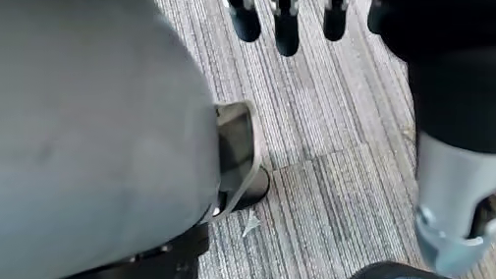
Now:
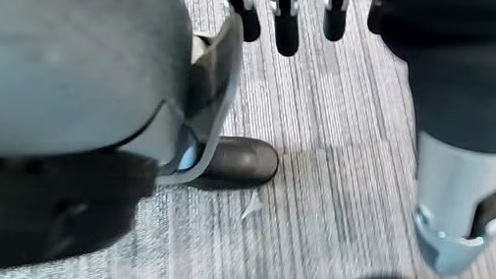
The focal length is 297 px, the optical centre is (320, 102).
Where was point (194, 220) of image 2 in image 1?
hidden
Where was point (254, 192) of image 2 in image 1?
[251, 210]
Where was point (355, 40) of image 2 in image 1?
[324, 53]
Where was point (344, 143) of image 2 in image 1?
[327, 151]
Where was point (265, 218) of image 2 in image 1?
[265, 233]
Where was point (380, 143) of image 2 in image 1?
[360, 146]
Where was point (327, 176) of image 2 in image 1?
[316, 184]
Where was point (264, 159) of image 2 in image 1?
[256, 179]
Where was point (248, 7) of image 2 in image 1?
on the gripper
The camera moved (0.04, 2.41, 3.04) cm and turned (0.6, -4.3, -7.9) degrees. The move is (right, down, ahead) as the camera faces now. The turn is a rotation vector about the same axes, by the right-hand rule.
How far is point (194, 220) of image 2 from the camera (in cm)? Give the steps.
Match in image 1: hidden, so can't triangulate
Estimated depth ~ 35.5 cm
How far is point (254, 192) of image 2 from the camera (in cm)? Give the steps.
Match in image 1: (251, 210)
Lens distortion: small
Corrected for the turn = (251, 210) rotated by (-0.6, 4.3, 7.9) degrees = (260, 203)
Disparity in y = 203 - 192 = 11 px
Pixels from centre = 203 - 102 = 101 px
Depth = (focal length * move down - pixels from centre * move ahead) / disparity = (297 * 2.41 - 101 * 3.04) / 11 = (715.77 - 307.04) / 11 = 408.73 / 11 = 37.2 cm
